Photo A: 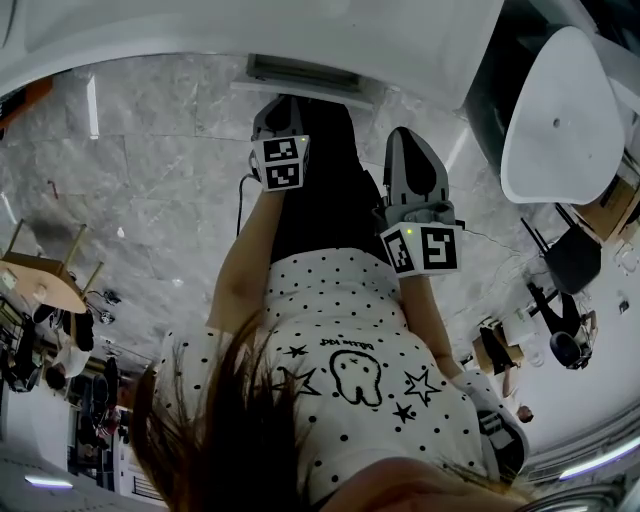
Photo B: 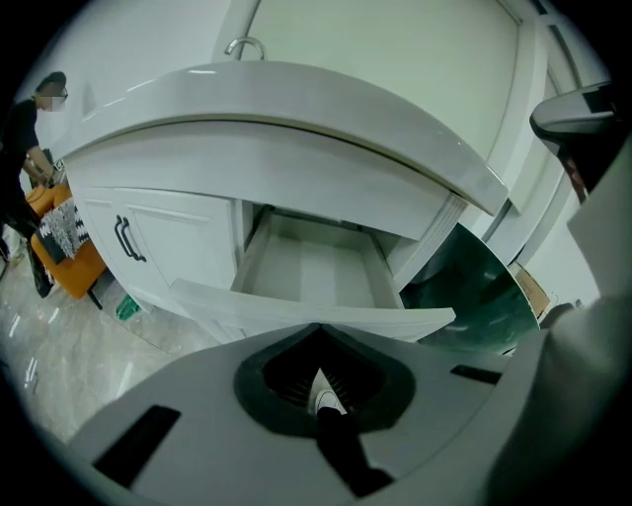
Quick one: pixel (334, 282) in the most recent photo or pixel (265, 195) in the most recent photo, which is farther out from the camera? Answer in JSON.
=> {"value": "pixel (334, 282) in the most recent photo"}
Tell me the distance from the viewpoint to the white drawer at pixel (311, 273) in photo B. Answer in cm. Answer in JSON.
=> {"value_cm": 28.0}
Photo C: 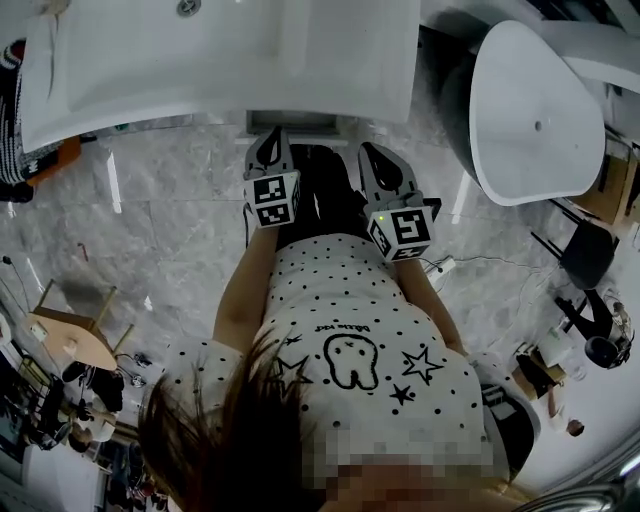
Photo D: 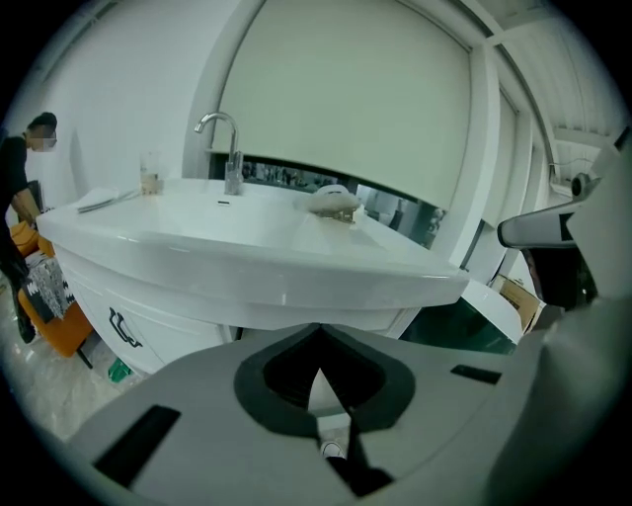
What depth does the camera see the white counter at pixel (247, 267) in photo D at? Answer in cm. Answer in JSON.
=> {"value_cm": 11.7}
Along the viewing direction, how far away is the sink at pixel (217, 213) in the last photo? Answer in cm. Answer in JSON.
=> {"value_cm": 41.7}
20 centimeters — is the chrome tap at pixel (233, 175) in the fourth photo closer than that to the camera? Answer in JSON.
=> {"value": false}
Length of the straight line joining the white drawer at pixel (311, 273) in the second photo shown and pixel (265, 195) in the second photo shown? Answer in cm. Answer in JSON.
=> {"value_cm": 16.6}
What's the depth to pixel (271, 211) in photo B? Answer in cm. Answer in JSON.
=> {"value_cm": 29.5}
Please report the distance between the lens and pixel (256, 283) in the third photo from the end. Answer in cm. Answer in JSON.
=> {"value_cm": 23.5}
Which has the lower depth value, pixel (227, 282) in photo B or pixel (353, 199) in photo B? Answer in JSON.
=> {"value": "pixel (353, 199) in photo B"}
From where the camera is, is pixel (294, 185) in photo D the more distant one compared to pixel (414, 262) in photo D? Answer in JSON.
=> {"value": true}
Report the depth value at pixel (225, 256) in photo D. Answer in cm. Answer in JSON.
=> {"value_cm": 11.1}
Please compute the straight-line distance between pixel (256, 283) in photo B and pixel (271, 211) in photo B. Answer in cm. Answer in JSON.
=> {"value_cm": 14.8}
